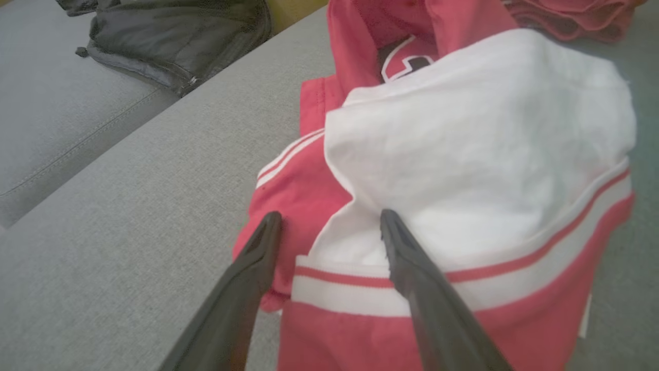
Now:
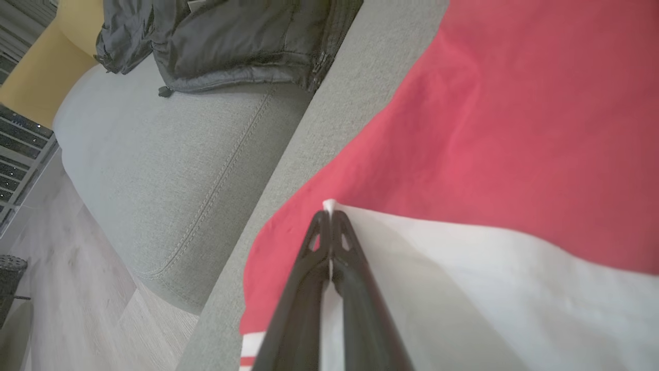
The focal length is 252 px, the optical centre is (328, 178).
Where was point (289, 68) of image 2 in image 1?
[172, 77]
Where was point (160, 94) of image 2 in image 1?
[77, 52]
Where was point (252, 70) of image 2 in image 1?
[146, 66]
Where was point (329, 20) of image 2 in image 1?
[221, 55]
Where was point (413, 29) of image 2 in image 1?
[224, 87]
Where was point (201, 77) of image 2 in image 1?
[109, 54]
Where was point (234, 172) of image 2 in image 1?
[100, 137]
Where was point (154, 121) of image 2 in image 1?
[60, 72]
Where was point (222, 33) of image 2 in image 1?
[134, 31]
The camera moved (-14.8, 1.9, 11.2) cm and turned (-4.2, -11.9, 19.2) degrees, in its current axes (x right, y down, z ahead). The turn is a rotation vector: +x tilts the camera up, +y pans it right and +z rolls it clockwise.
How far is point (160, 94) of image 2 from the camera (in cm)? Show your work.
Same point in image 1: (77, 52)
Lens distortion: too large to triangulate
Depth by eye ≈ 39.5 cm
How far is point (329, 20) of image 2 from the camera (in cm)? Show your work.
Same point in image 1: (221, 55)
Lens distortion: small
Corrected for the turn = (221, 55) rotated by (4.2, 11.9, -19.2) degrees = (240, 75)
Disparity in x = 240 - 329 = -89 px
Pixels from centre = 240 - 328 = -88 px
Depth = (focal length · move right - pixels from centre · move ahead) / disparity = (252 · (-14.8) - (-88) · 11.2) / (-89) = (-3729.6 - (-985.6)) / (-89) = -2744 / (-89) = 30.8 cm
